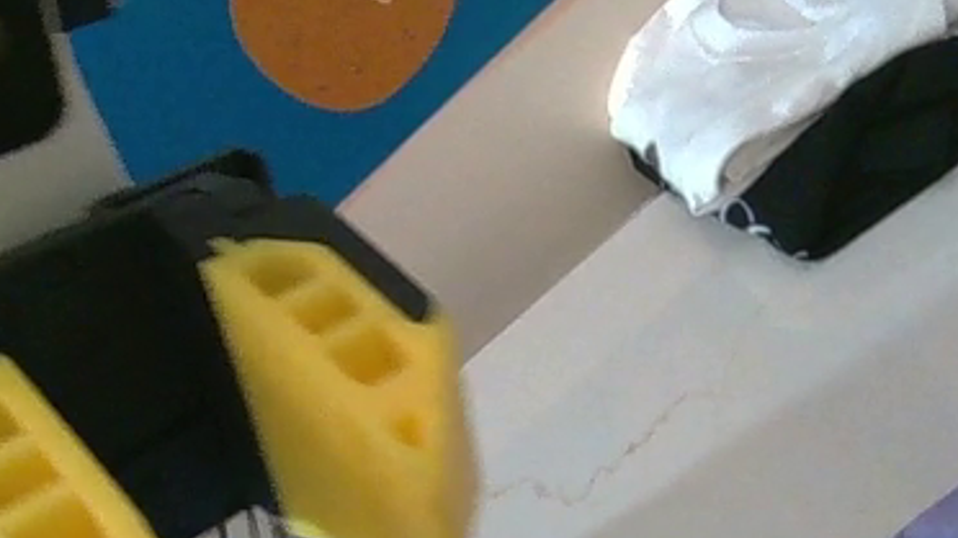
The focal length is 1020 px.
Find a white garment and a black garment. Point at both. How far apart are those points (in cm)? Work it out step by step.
White garment: at (781, 21), depth ≈ 60.3 cm
Black garment: at (907, 124), depth ≈ 50.8 cm
Offset across the image ≈ 9.1 cm
Depth offset = 60.3 - 50.8 = 9.5 cm
Straight-line distance = √(offset across the image² + depth offset²) = √(9.1² + 9.5²) = 13.2 cm
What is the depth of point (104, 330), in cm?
18.0
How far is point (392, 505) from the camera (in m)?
0.15
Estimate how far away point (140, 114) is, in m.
0.68
